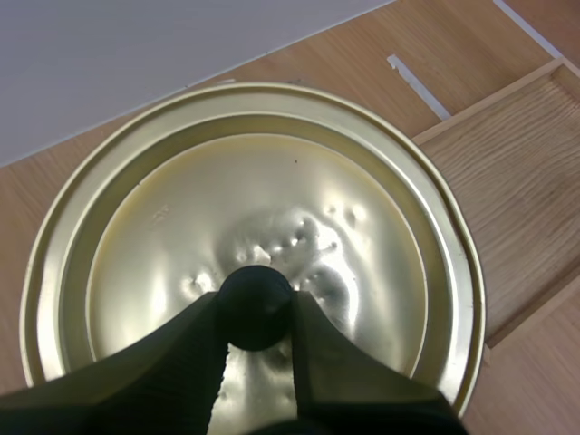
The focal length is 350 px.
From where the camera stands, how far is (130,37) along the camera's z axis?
0.31 metres

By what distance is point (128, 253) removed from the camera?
0.15 meters

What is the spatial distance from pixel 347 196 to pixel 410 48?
0.877ft

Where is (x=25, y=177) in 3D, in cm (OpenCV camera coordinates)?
(-20.4, -3.0, 26.4)

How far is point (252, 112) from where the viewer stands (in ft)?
0.51

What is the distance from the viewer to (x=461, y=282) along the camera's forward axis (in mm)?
144

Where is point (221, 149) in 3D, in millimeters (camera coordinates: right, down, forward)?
(-33, -30, 158)

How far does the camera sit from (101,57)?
0.30 meters

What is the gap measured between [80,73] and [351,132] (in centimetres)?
26.3

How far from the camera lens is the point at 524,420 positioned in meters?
0.23

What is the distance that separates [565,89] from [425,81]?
13.7 centimetres

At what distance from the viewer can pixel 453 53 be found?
1.160 ft

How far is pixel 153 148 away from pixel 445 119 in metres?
0.27

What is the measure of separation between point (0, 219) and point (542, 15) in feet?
1.81

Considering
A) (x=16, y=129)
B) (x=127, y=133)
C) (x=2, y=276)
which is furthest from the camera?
(x=16, y=129)

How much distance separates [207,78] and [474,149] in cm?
24.1

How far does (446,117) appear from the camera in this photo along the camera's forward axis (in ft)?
1.06

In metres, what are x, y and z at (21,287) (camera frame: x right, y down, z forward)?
(-0.186, 0.048, 0.235)

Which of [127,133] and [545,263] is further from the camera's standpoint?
[545,263]

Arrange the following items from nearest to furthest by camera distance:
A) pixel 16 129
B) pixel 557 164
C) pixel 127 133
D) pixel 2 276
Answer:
pixel 127 133
pixel 2 276
pixel 16 129
pixel 557 164

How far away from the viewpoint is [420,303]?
150 mm

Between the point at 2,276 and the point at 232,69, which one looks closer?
the point at 2,276

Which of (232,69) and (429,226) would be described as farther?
(232,69)
